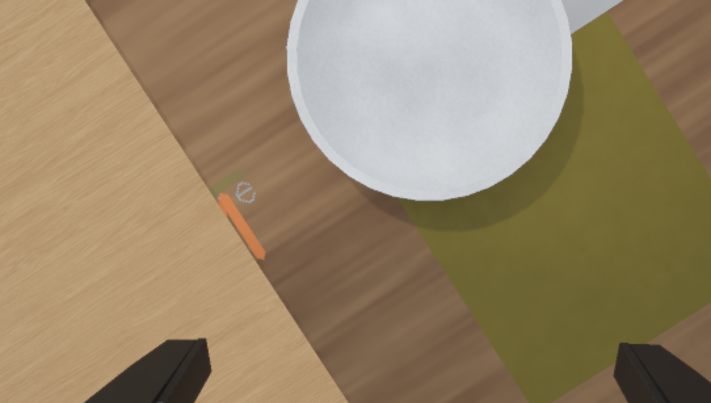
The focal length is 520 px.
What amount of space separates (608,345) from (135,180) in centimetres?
102.5

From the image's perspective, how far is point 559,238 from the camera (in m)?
0.171

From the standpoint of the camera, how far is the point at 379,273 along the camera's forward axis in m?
0.177

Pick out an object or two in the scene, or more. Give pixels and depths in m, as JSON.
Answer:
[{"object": "bowl", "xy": [429, 55], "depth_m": 0.172}]

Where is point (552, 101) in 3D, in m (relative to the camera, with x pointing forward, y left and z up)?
(0.156, -0.060, 0.030)

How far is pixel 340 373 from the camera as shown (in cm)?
17.8

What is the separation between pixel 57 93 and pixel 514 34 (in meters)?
1.107

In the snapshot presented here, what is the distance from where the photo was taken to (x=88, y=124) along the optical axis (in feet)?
3.498

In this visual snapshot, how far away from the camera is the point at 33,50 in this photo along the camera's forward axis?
1.078m

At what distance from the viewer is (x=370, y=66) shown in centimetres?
17.4

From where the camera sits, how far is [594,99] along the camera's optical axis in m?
0.170

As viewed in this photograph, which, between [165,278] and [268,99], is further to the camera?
[165,278]

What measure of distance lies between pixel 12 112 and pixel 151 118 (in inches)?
10.57

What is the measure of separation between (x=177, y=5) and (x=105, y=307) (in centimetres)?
101.2

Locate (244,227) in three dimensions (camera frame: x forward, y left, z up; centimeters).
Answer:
(18.2, 3.7, -0.9)

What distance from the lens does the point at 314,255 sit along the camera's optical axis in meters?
0.179
